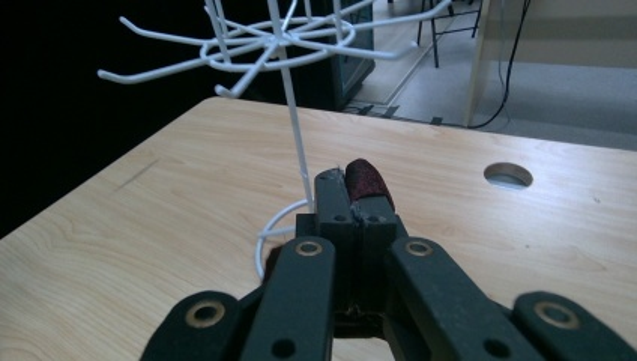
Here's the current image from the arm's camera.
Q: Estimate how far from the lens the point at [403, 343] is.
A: 6.9cm, roughly.
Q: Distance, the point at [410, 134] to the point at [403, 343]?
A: I'd say 42.3cm.
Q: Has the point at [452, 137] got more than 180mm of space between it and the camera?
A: yes
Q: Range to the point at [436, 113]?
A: Approximately 174.7cm.
